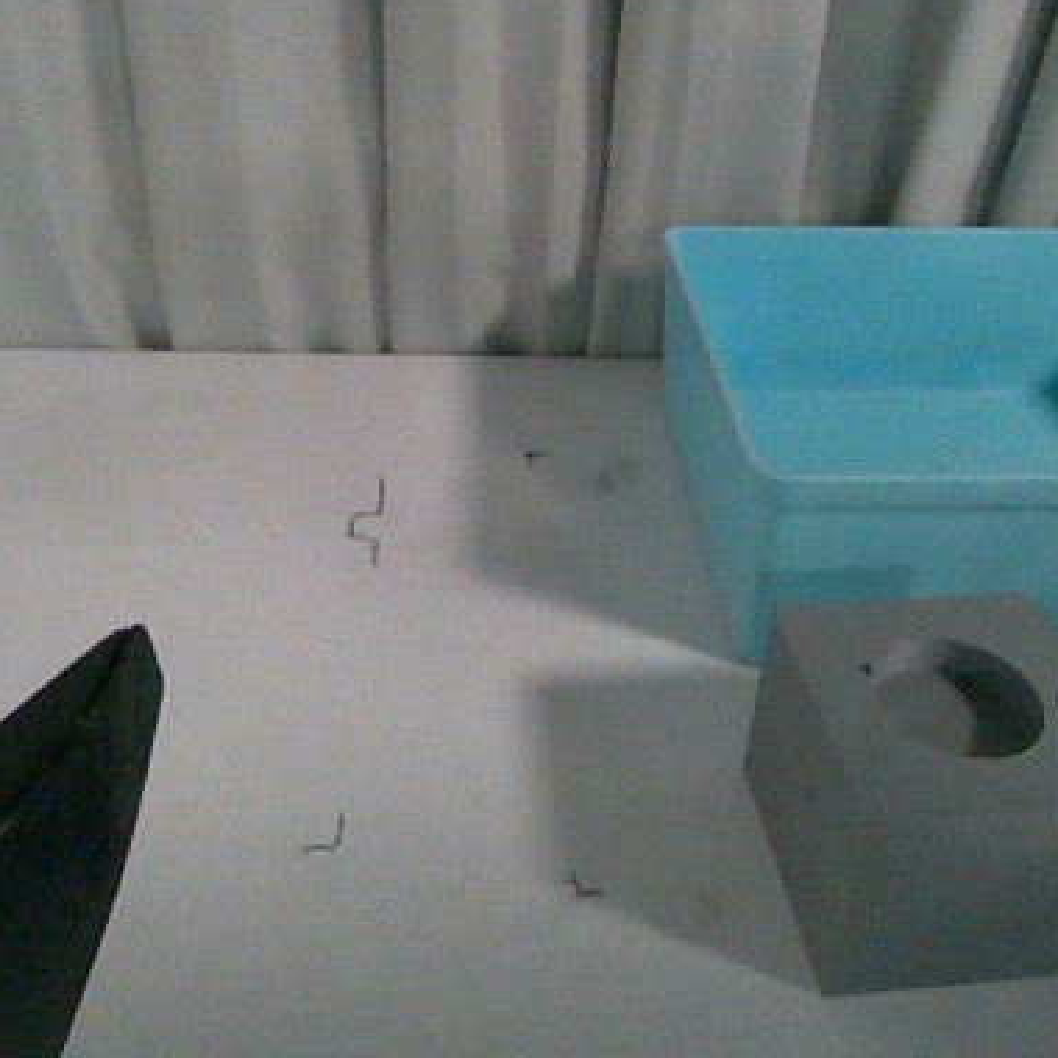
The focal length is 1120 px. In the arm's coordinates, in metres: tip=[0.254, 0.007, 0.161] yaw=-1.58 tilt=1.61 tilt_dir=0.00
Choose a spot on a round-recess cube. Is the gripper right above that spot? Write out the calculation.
Round-recess cube: pixel (934, 825)
Where the gripper would land: below the picture
Offset right in the picture: about 0.118 m
Offset up in the picture: about 0.131 m
Picture right, in the arm's axes = (cos(yaw), sin(yaw)) = (cos(-1.58), sin(-1.58)) = (-0.009, -1.000)
Picture up, in the arm's axes = (-sin(yaw), cos(yaw)) = (1.000, -0.009)
Move = offset right * picture right + offset up * picture up = 0.118 * (-0.009, -1.000) + 0.131 * (1.000, -0.009) = (0.130, -0.119) m
New position = tip + move = (0.254, 0.007) + (0.130, -0.119) = (0.384, -0.112) m
Distance to move = sqrt(0.130^2 + (-0.119)^2) = 0.176 m
Lined up (within 0.02 m)? 0.176 >= 0.02, so no
